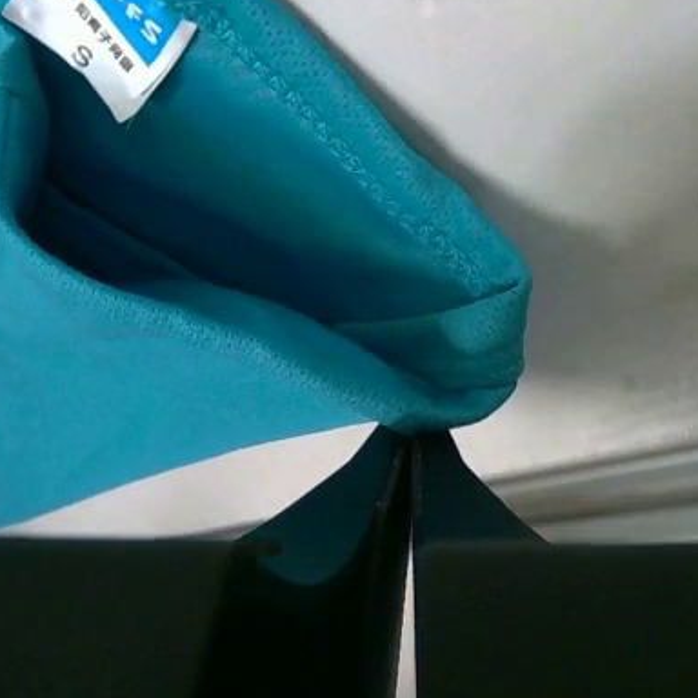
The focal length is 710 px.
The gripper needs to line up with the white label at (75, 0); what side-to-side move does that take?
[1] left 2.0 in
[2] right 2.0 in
[1] left 2.0 in
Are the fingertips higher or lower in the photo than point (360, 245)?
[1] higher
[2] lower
[2] lower
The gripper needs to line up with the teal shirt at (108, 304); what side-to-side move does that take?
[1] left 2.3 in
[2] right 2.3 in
[1] left 2.3 in
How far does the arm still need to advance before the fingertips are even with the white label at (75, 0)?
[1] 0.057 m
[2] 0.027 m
[2] 0.027 m
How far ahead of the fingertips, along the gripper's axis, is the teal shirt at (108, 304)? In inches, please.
0.4 in
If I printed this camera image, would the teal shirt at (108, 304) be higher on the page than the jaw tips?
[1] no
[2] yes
[2] yes
